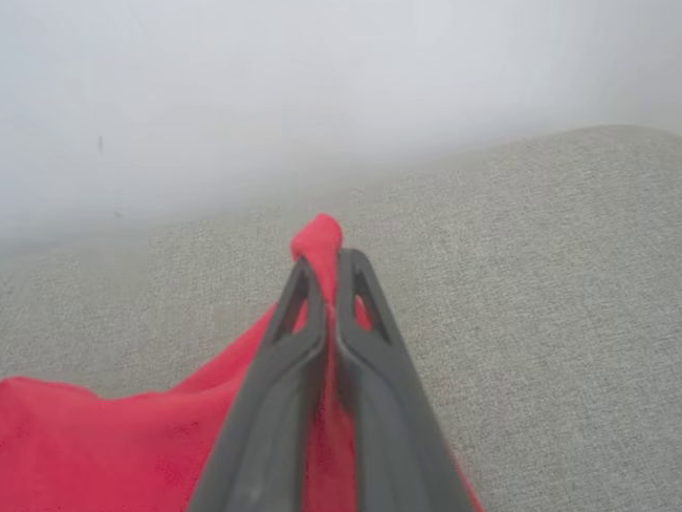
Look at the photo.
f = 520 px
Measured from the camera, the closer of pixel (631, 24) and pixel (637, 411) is pixel (637, 411).
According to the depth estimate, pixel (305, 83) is 46.8 cm from the camera.
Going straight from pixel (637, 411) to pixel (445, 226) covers 15.7 cm.
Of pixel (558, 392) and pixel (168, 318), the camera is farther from pixel (168, 318).
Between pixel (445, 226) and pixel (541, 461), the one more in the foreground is pixel (541, 461).
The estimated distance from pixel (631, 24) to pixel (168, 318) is 47.9 cm.
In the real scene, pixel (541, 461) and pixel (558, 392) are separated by 3.7 cm, point to point.
